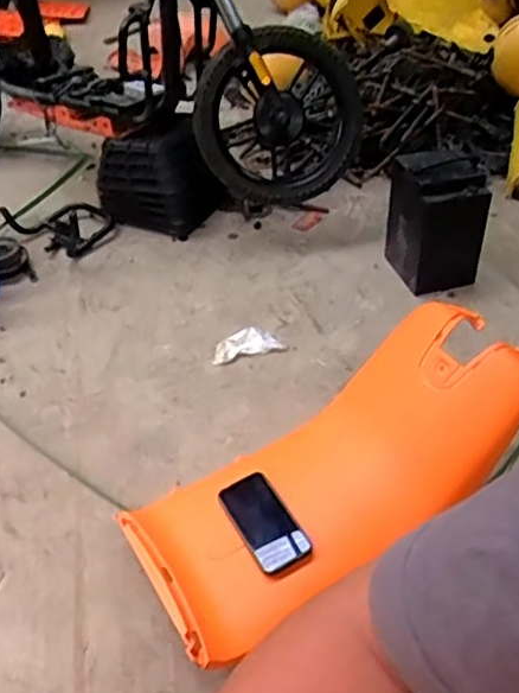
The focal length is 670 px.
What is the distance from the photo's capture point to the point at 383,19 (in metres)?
2.095

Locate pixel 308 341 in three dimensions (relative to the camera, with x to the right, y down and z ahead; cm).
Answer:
(10.7, -1.1, 145.1)

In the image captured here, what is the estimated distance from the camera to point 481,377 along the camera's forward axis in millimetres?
1012

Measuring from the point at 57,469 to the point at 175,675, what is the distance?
442mm

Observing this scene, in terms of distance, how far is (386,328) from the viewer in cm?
144.6

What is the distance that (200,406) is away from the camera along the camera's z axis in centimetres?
132.2

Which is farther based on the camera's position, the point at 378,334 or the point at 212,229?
the point at 212,229

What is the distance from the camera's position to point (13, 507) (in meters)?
1.144

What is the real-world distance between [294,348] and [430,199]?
1.366ft

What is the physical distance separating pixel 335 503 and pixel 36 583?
46.6 cm

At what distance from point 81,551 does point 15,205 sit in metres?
1.195

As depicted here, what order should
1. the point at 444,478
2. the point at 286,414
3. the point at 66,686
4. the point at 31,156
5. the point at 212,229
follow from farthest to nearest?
the point at 31,156
the point at 212,229
the point at 286,414
the point at 444,478
the point at 66,686

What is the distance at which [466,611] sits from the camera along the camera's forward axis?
28.4 cm

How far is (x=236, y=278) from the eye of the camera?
1.600 metres

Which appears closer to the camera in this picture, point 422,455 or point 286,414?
point 422,455

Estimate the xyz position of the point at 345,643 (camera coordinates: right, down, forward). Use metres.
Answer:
(0.040, 0.139, 0.313)

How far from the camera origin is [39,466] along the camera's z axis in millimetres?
1211

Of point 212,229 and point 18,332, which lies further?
point 212,229

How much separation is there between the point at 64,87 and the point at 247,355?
0.872 metres

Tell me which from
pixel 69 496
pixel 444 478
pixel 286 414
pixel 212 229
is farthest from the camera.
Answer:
pixel 212 229

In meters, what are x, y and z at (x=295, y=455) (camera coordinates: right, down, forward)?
(0.059, 0.175, 1.084)

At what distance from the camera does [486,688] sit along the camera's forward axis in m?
0.278

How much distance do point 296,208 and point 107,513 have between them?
38.26 inches
